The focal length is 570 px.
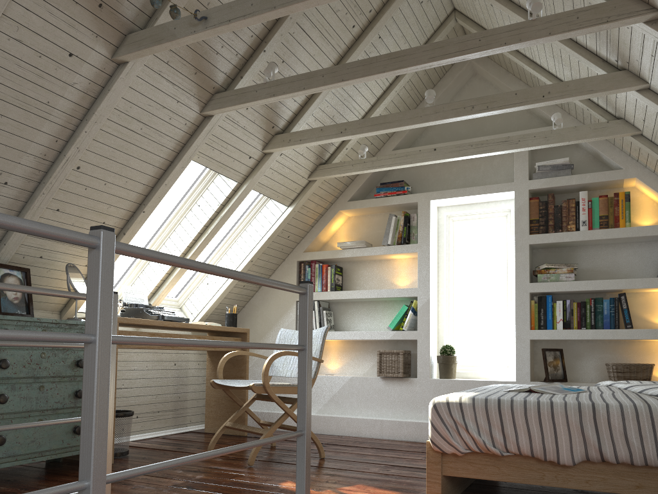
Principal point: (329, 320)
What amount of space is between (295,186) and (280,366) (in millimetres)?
1316

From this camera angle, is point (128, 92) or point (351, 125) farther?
point (351, 125)

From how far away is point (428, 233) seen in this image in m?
4.20

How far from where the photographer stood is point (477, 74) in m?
4.32

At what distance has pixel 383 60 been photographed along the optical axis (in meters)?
2.54

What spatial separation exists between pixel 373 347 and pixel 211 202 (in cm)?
172

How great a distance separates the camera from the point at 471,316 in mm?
4383

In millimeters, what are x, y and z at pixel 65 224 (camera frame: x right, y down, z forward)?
(-1382, -505, 2962)

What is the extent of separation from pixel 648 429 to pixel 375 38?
8.90 ft

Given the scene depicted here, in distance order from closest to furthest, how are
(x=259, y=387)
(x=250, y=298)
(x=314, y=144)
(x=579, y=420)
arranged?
(x=579, y=420), (x=259, y=387), (x=314, y=144), (x=250, y=298)

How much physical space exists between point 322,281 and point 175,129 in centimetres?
192

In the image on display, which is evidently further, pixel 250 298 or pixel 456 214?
pixel 250 298

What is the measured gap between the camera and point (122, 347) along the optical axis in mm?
3220

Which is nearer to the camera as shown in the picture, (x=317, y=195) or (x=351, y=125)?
(x=351, y=125)

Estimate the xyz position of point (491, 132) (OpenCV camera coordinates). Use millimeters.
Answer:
(1224, -1409, 4245)

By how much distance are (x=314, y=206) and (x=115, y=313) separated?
102 inches

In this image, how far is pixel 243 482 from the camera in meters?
2.68

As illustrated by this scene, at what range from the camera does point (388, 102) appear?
395cm

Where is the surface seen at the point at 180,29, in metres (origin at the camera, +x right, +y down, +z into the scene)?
(-0.60, -1.18, 2.29)

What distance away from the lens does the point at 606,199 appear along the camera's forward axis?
3716 millimetres

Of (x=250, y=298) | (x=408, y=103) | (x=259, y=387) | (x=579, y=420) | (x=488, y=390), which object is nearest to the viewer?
(x=579, y=420)

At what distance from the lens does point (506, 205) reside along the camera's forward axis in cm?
416

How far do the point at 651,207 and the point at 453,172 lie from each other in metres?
1.38
